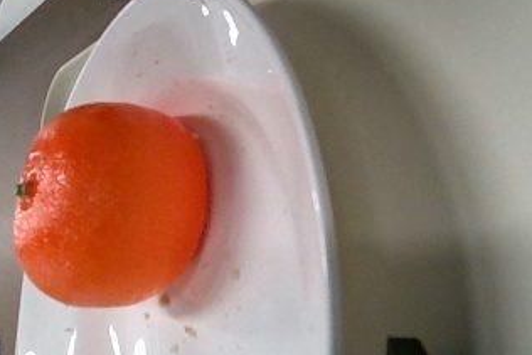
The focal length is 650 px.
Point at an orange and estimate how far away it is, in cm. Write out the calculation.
Location: (113, 189)
Opposite edges: (111, 103), (111, 305)
Size in the image = 305 - 103 = 202 px
Actual size ≈ 6.8 cm
Distance = focal length * actual size / size in the image = 650 * 6.8 / 202 = 21.9 cm
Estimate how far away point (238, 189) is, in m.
0.217
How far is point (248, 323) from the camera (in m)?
0.205
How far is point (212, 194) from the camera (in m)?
0.230
